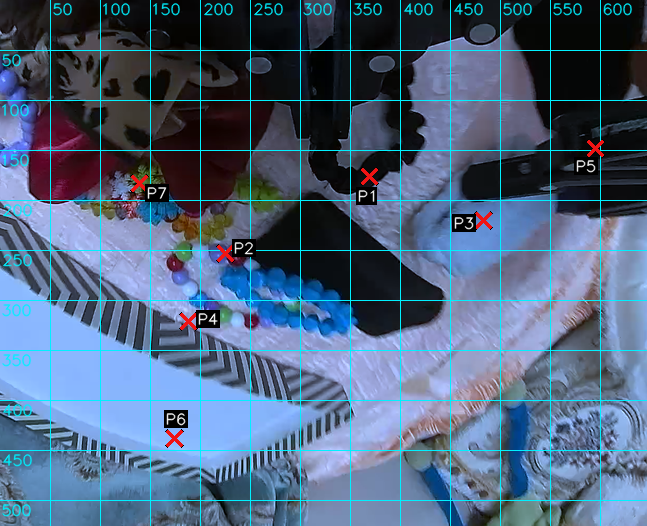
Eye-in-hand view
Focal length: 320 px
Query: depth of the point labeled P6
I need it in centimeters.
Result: approx. 29 centimetres
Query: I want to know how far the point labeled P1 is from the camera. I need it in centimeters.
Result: approx. 14 centimetres
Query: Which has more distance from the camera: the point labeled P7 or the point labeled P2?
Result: the point labeled P2
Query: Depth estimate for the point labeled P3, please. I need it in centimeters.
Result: approx. 14 centimetres
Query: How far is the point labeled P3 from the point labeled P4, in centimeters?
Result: approx. 18 centimetres
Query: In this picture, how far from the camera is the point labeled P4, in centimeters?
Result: approx. 19 centimetres
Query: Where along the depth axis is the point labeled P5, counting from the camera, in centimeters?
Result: approx. 7 centimetres
